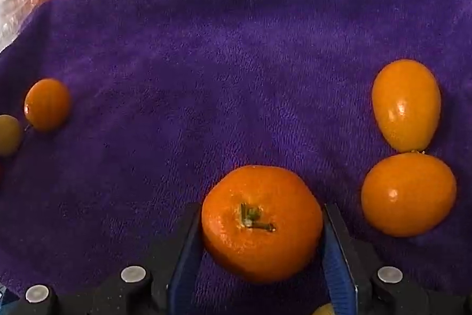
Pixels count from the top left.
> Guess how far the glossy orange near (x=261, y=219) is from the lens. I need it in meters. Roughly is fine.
around 0.10 meters
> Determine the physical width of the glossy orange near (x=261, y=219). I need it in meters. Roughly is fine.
around 0.04 meters
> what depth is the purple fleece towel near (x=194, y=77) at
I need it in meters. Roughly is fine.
around 0.18 meters
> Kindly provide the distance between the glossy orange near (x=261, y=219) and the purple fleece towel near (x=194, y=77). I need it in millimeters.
around 111 millimeters
